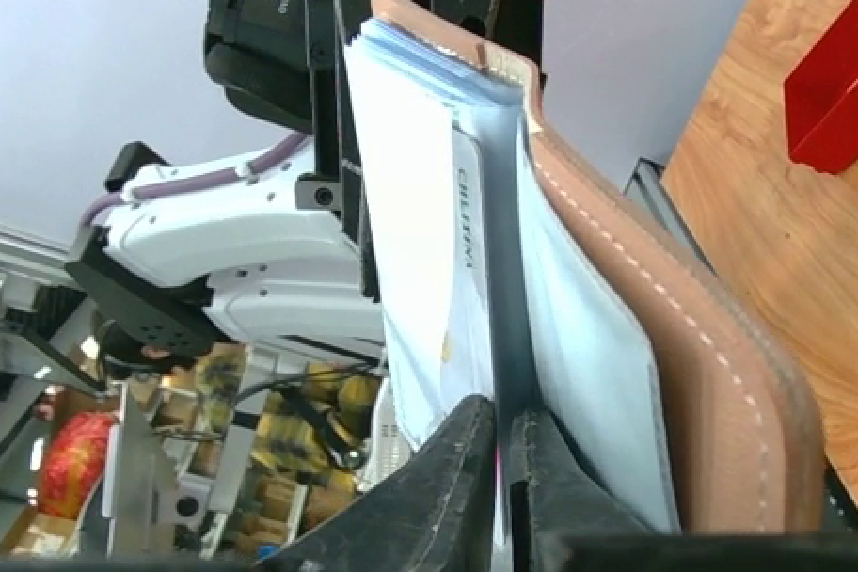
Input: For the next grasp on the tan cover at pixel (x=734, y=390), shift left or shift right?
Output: In this image, the tan cover at pixel (x=734, y=390) sits on the gripper's right.
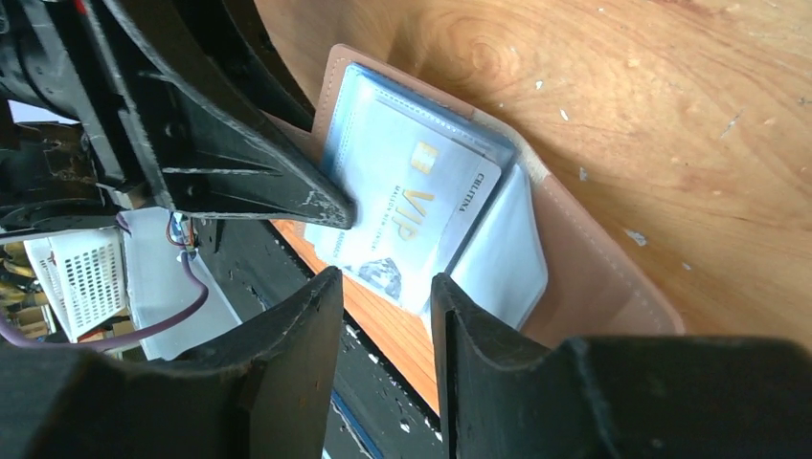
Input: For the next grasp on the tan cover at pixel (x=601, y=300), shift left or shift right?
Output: In this image, the tan cover at pixel (x=601, y=300) sits on the gripper's right.
